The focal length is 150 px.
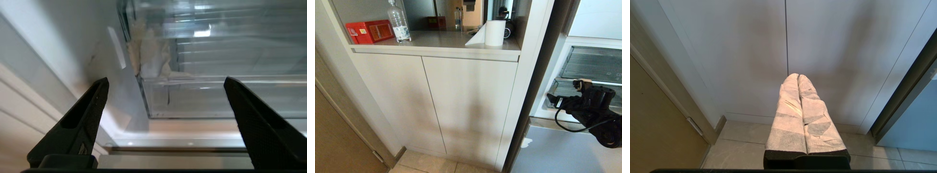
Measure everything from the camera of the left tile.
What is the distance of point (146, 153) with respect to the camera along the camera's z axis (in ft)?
0.748

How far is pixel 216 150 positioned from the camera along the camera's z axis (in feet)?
0.727
